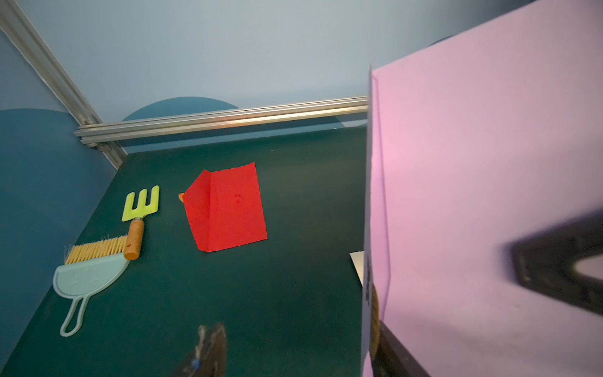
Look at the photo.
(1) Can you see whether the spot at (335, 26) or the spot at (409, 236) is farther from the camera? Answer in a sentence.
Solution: The spot at (335, 26) is more distant.
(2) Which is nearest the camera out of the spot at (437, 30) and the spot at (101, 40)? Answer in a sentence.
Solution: The spot at (101, 40) is nearer the lens.
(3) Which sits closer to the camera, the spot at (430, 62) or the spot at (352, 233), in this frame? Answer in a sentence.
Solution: The spot at (430, 62) is closer to the camera.
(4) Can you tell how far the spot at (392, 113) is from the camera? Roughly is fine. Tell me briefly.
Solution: Maybe 11 centimeters.
